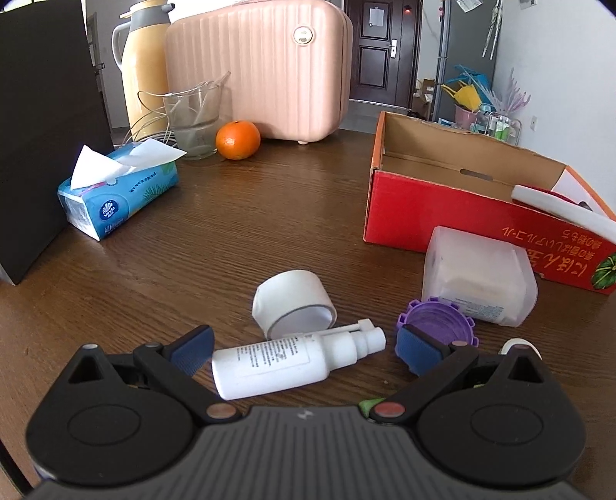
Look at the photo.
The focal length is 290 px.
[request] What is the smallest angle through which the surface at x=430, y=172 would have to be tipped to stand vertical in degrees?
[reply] About 88°.
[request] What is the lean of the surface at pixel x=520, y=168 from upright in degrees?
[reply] About 1°.
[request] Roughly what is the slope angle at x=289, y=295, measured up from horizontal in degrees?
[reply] About 21°.
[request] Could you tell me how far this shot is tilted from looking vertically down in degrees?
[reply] About 49°.
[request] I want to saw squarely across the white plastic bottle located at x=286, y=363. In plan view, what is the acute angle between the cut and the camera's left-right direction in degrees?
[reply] About 74°.
